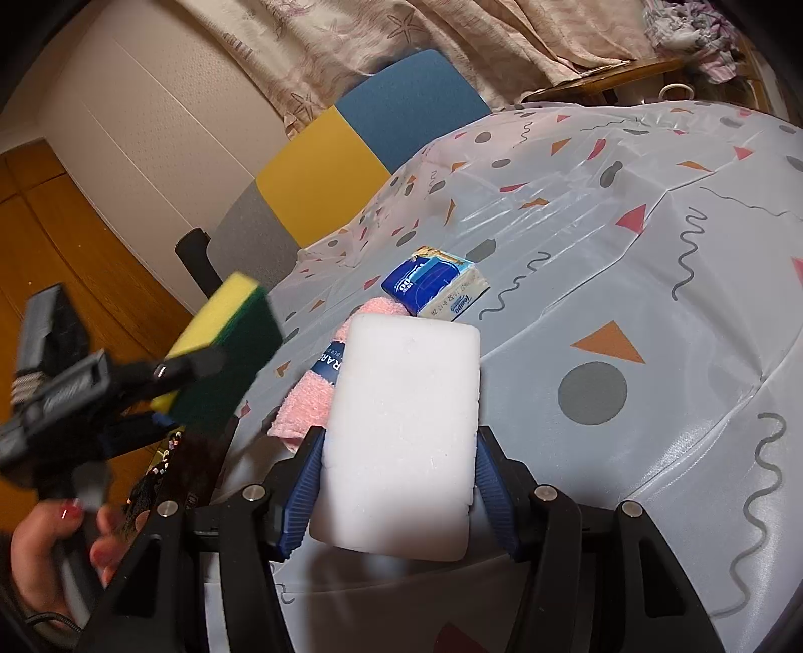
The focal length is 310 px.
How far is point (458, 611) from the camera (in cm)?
7.7
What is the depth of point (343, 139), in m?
0.77
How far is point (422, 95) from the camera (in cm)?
67.8
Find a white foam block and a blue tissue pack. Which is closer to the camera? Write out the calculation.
White foam block: at (402, 437), depth ≈ 10.7 cm
Blue tissue pack: at (435, 290), depth ≈ 19.5 cm
Depths: 10.7 < 19.5
Closer to the camera: white foam block
